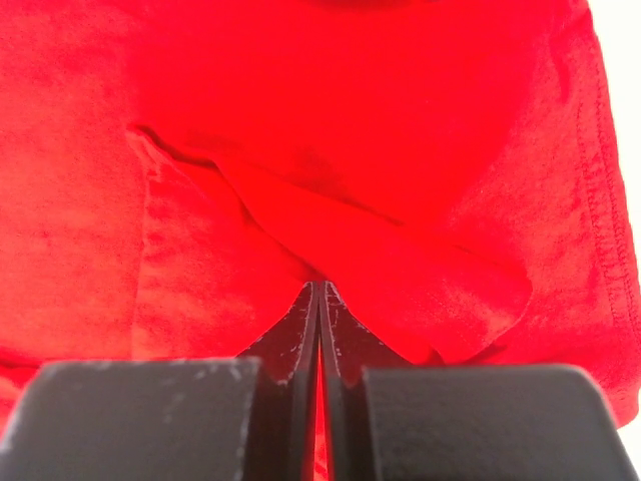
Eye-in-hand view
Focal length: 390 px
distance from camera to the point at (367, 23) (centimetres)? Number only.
13.2
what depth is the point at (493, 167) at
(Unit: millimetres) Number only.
146
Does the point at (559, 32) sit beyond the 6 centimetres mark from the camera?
Yes.
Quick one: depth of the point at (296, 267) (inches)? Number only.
6.5
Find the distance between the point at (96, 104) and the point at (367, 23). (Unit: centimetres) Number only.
10.8
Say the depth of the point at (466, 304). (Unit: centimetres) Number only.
15.1
